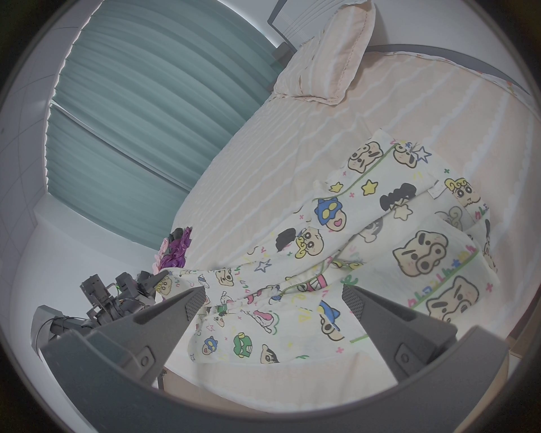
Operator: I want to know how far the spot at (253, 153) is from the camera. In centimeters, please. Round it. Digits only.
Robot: 55
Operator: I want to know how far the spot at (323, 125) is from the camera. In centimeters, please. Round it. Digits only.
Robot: 31
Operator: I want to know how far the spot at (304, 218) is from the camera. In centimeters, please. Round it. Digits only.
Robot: 23
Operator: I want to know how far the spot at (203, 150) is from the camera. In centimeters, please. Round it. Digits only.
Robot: 138
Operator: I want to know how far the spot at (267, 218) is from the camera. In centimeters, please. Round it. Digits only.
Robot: 31
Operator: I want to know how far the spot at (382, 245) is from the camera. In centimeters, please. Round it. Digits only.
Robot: 14
